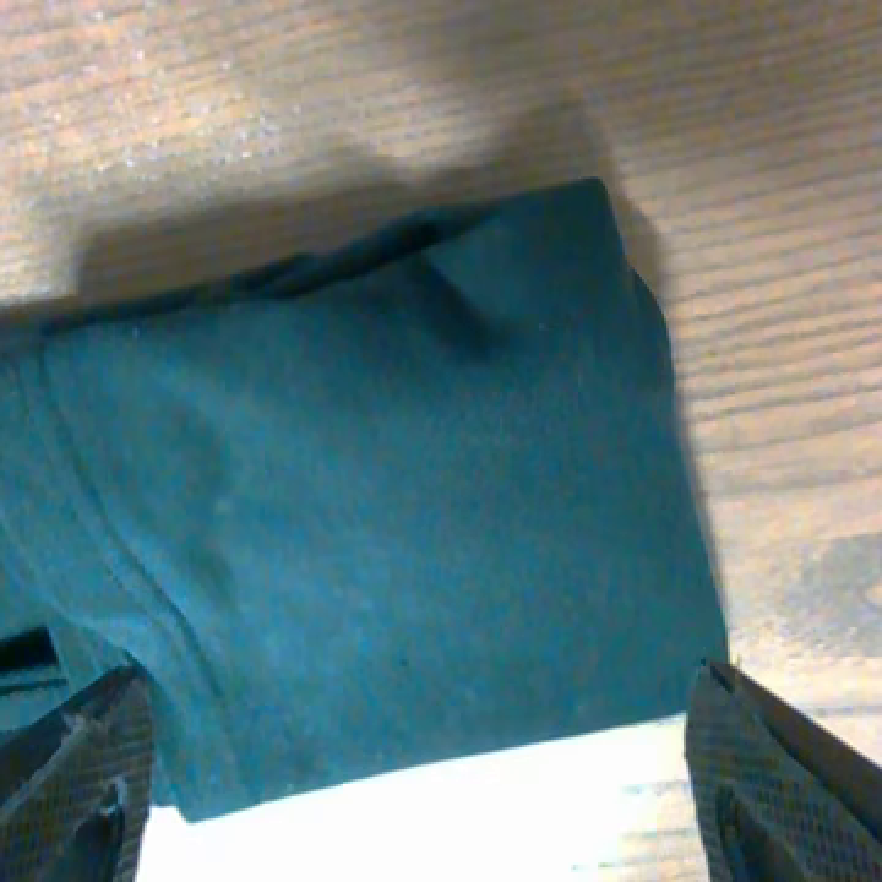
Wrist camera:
Work out how far the gripper fingertips are from the cloth located at (309, 491). Roughly is fine. Reply in plain English.
Answer: Looks like 9cm.
